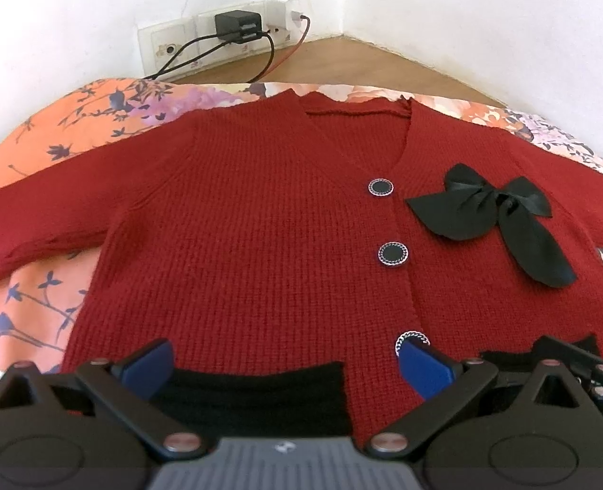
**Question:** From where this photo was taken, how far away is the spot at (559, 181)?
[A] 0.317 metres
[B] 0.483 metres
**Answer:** A

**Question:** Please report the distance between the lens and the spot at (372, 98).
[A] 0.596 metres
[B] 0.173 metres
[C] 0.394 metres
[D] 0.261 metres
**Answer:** C

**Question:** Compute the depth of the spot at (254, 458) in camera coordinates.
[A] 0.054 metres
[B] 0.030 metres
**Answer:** A

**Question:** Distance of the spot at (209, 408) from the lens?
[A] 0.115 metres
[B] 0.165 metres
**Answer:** B

